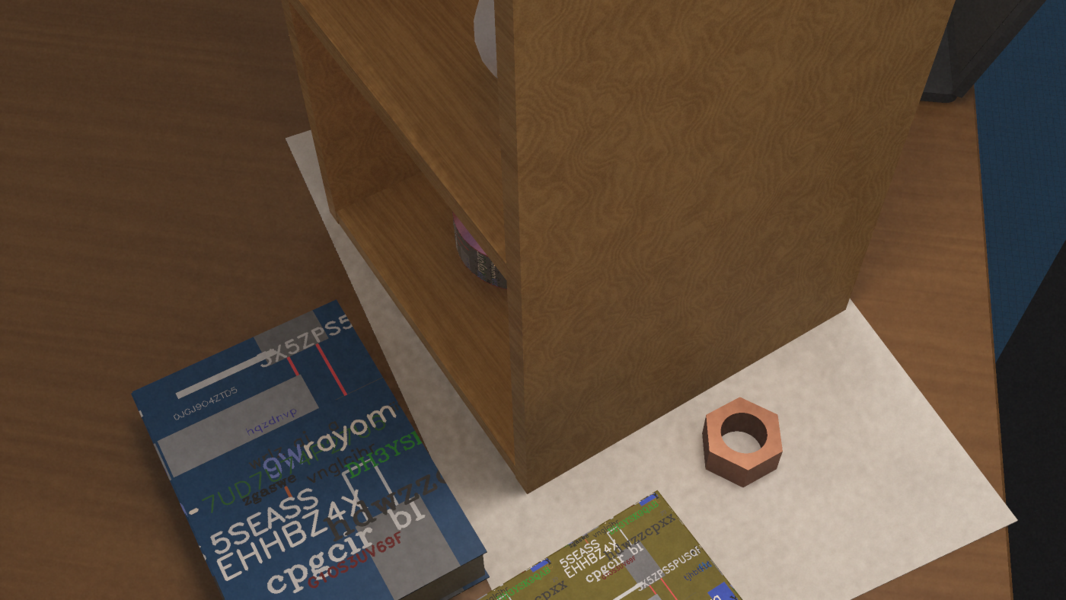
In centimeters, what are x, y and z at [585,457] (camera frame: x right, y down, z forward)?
(2.8, 8.6, 64.3)

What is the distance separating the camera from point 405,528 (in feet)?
1.93

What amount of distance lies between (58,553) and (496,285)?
277 millimetres

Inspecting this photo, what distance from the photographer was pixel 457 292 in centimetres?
69.9

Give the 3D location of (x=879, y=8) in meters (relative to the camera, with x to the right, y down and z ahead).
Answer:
(0.141, -0.119, 0.485)

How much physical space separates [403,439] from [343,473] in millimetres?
35

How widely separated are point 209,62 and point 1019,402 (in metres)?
1.20

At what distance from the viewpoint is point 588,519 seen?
2.053 ft

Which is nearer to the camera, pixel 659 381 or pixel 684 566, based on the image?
pixel 684 566

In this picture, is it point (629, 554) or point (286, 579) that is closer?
point (629, 554)

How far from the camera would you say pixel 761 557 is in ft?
2.01

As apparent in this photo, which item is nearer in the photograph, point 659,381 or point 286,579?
point 286,579

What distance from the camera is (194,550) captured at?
2.029 feet

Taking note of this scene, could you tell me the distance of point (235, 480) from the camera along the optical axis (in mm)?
605

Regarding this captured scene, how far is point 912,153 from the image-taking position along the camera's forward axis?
30.57 inches

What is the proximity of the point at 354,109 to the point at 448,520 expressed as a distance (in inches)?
9.61

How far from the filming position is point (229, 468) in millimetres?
609

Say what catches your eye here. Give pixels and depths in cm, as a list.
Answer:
- nut (750, 424): 64.7 cm
